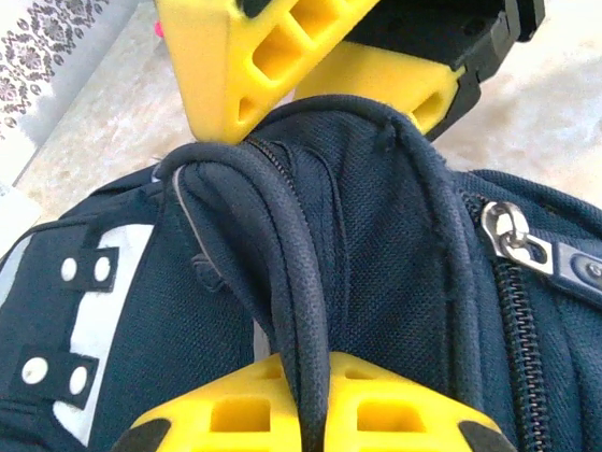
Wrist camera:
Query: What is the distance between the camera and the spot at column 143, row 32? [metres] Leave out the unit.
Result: 0.641
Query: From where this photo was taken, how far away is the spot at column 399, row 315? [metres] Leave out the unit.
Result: 0.093
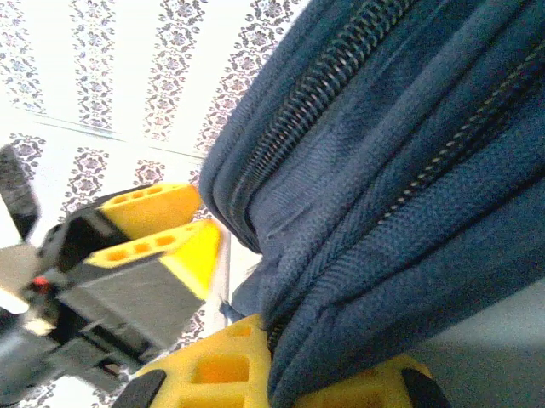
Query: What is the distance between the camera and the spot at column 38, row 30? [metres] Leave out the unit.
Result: 0.572
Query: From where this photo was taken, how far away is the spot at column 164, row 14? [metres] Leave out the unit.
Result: 0.547
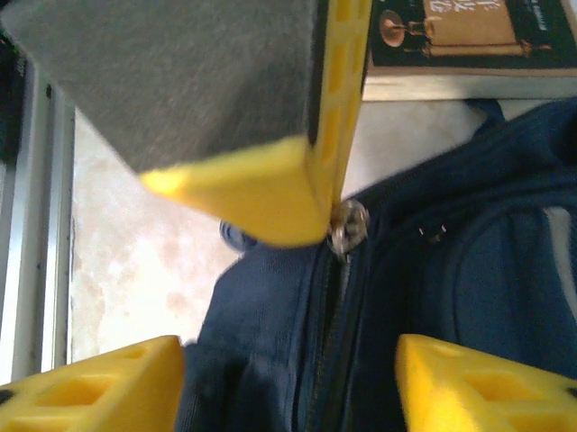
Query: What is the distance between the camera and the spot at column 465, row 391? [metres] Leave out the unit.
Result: 0.063
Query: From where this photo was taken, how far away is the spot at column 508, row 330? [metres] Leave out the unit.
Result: 0.119
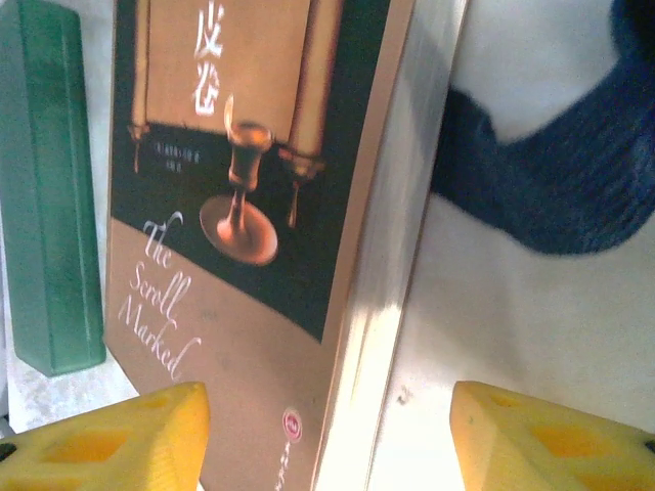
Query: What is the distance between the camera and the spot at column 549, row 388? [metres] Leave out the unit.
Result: 0.087
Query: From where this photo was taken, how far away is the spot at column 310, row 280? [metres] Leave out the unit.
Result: 0.094
